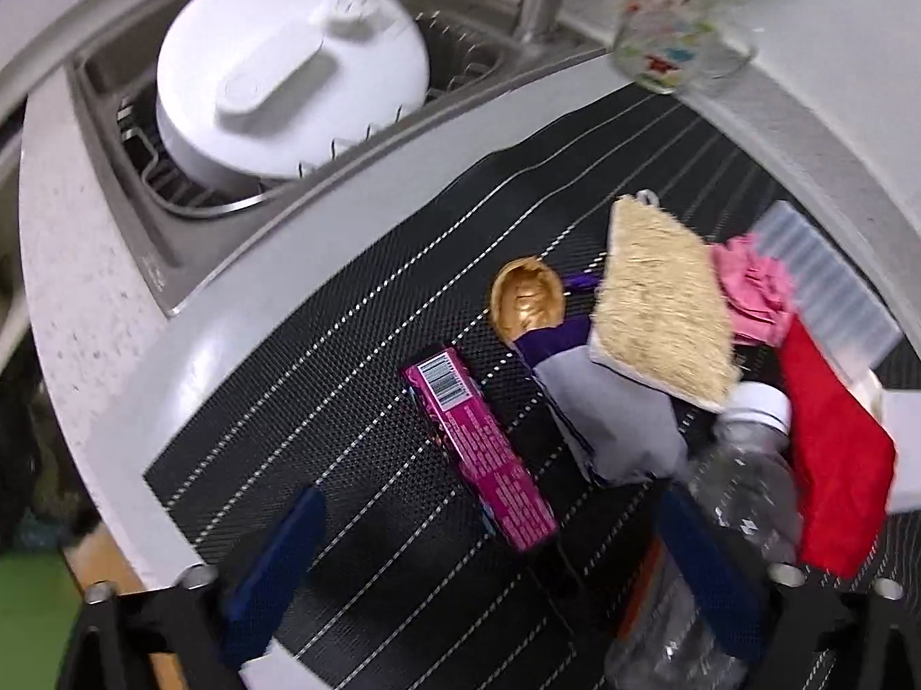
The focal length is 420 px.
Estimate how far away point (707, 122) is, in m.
0.268
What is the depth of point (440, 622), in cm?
13.5
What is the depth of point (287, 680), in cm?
11.6
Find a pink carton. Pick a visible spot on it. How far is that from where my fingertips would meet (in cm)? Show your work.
Where the fingertips would meet: pixel (492, 483), depth ≈ 13.1 cm
Pink carton: pixel (476, 452), depth ≈ 13.5 cm
Ahead = object depth − fingertip depth = 13.5 − 13.1 = 0.4 cm
Right of the fingertips ≈ -0.6 cm
Down from the fingertips ≈ -0.9 cm
Total distance = √(ahead² + right² + down²) = √(0.4² + (-0.6)² + (-0.9)²) = 1.2 cm
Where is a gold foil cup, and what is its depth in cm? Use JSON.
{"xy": [528, 300], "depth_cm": 16.3}
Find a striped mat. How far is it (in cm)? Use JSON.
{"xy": [388, 594], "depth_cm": 13.6}
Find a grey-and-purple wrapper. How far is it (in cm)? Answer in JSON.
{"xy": [609, 418], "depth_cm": 14.7}
